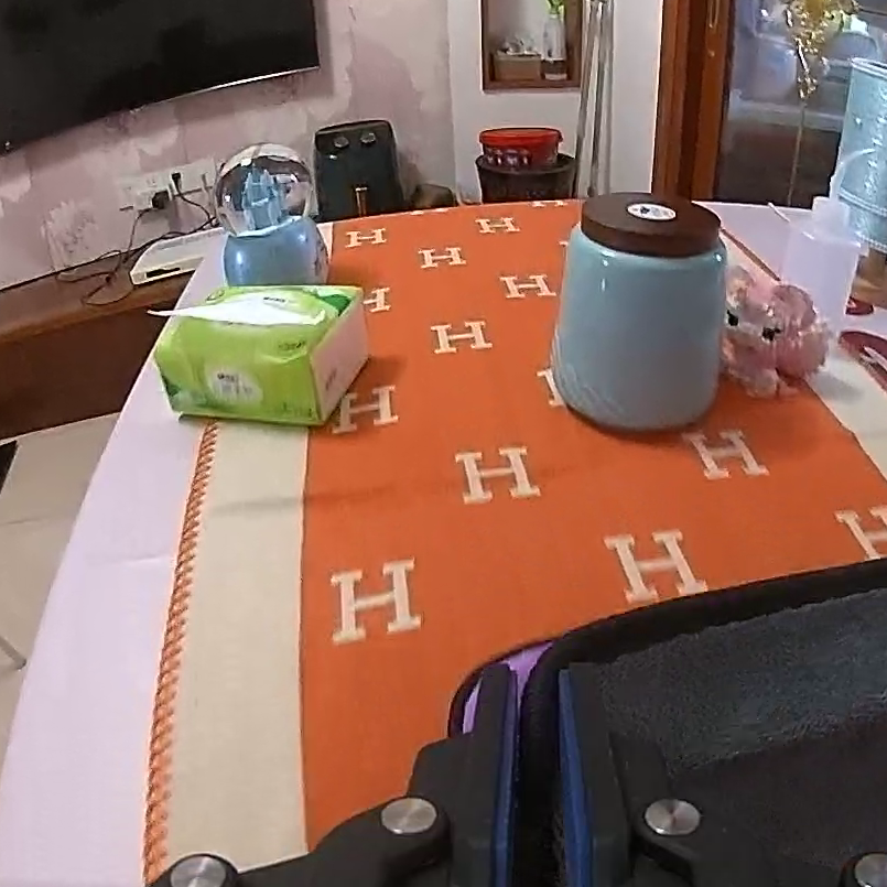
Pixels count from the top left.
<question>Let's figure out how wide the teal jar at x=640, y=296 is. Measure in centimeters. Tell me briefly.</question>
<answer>I'd estimate 10.3 cm.</answer>
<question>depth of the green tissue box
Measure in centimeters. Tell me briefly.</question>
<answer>Close to 42.0 cm.</answer>
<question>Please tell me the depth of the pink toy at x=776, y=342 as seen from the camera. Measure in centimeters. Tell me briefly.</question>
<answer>About 46.3 cm from the camera.</answer>
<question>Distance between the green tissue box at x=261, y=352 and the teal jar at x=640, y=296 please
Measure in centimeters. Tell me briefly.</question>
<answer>approx 24.7 cm</answer>
